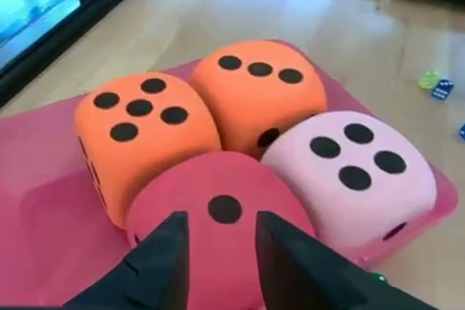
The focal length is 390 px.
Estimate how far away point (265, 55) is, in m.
0.28
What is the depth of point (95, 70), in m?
0.43
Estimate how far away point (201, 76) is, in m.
0.27
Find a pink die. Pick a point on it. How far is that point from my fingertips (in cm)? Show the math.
Where the fingertips would meet: at (217, 228), depth ≈ 11.0 cm
Pink die: at (356, 172), depth ≈ 21.8 cm
Forward = object depth - fingertip depth = 21.8 - 11.0 = 10.8 cm
Right of the fingertips ≈ 8.8 cm
Down from the fingertips ≈ -1.2 cm
Total distance = √(forward² + right² + down²) = √(10.8² + 8.8² + (-1.2)²) = 14.0 cm
